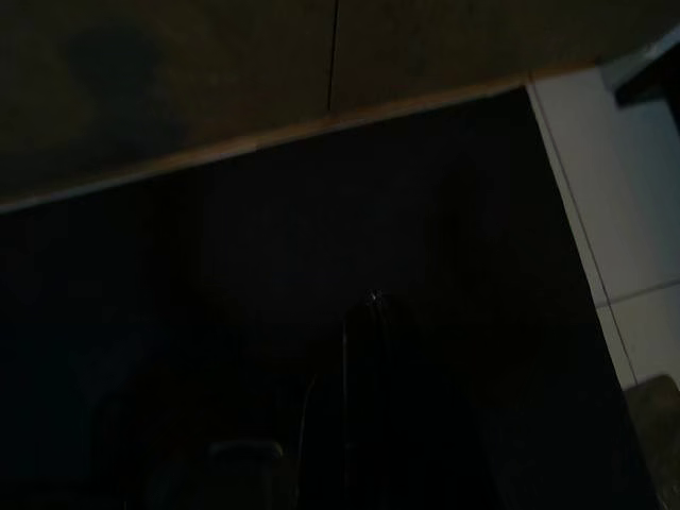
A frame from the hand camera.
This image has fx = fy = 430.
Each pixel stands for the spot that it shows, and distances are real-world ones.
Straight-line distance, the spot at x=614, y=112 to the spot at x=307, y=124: 20.8 inches.
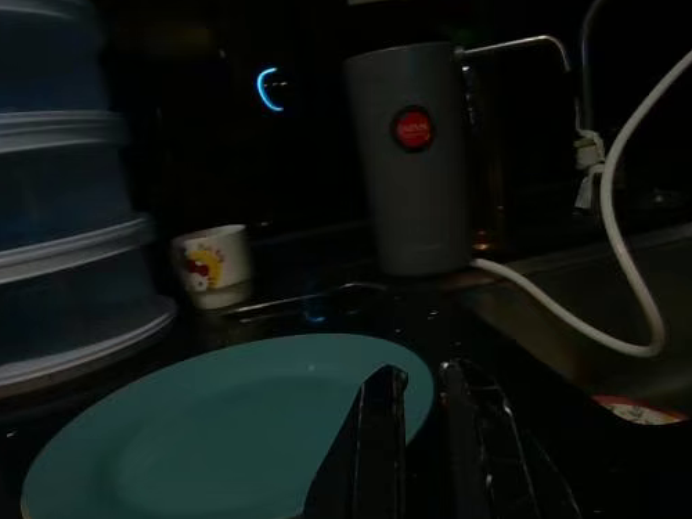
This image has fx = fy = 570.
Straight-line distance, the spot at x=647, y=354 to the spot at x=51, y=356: 22.0 inches.
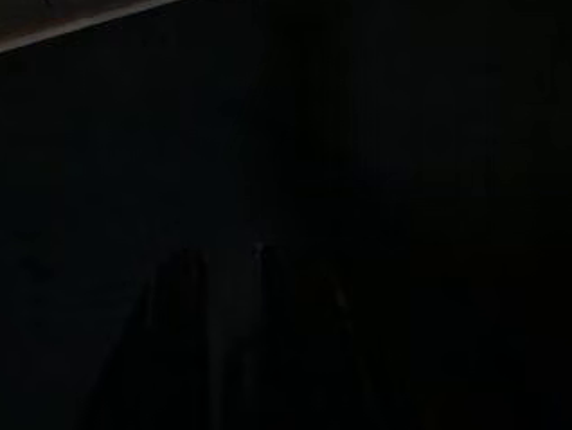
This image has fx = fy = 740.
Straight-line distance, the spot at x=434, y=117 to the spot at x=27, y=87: 15.6 inches.
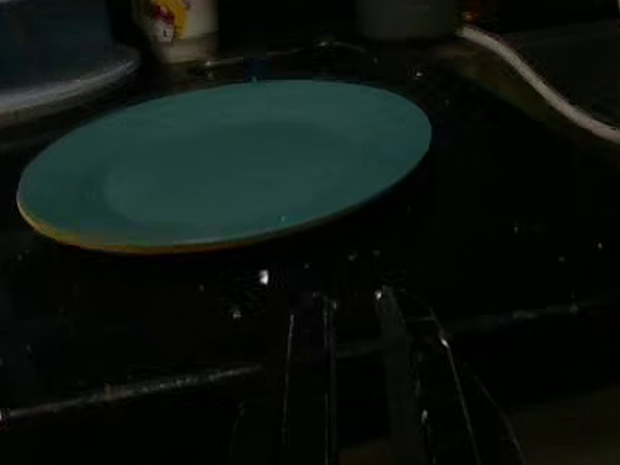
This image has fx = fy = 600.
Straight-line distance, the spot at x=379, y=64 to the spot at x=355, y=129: 7.7 inches.
